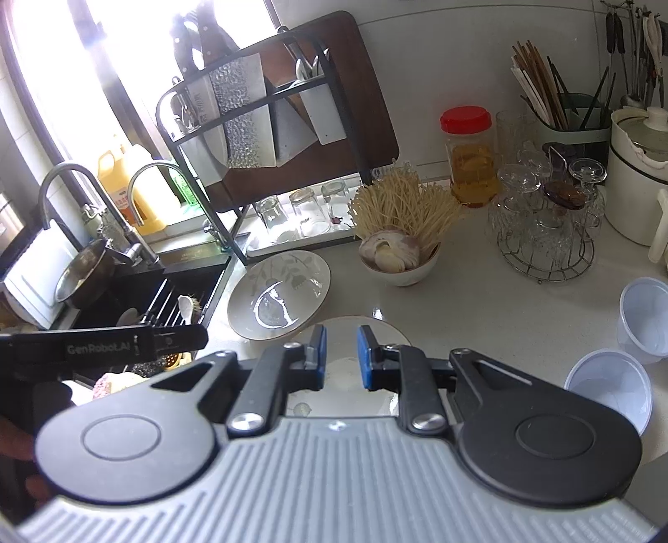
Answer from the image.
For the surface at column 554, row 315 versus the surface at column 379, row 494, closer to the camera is the surface at column 379, row 494.
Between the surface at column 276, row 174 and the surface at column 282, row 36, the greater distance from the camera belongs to the surface at column 276, row 174.
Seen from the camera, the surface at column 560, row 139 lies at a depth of 386 millimetres.
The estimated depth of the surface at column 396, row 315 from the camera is 415 millimetres.
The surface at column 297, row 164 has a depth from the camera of 538 millimetres.
